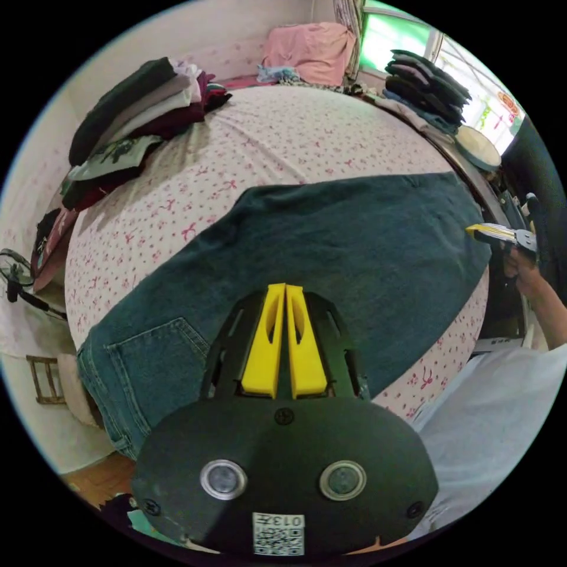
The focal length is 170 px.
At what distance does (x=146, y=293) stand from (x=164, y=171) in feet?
1.121

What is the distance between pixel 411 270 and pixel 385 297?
2.80 inches

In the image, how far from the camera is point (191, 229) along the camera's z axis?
24.2 centimetres

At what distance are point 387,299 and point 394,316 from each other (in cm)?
2.6

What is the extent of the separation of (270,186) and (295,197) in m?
0.041

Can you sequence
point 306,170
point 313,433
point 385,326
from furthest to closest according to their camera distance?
point 306,170 → point 385,326 → point 313,433

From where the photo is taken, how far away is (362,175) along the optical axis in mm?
283

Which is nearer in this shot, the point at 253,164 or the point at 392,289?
the point at 392,289

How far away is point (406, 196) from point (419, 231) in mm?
83

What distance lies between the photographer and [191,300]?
0.643 ft

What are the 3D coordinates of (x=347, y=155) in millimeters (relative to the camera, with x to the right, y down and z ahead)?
(146, -316, 301)

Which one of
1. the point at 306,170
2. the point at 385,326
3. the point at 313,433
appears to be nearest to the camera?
the point at 313,433

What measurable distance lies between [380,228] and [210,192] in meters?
0.302

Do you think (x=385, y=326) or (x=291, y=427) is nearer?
(x=291, y=427)

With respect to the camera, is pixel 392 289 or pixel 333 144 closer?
pixel 392 289

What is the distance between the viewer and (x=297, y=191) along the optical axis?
232 mm

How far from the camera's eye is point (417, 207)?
0.241 m

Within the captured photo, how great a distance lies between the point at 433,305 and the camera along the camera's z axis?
0.192m

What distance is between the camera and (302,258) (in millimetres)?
212

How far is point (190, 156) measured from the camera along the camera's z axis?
0.298 meters

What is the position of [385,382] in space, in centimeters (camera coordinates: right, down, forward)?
(13.2, 12.4, 17.6)

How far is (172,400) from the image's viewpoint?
15.6 centimetres

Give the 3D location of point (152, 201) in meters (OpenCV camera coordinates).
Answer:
(-0.292, -0.190, 0.262)
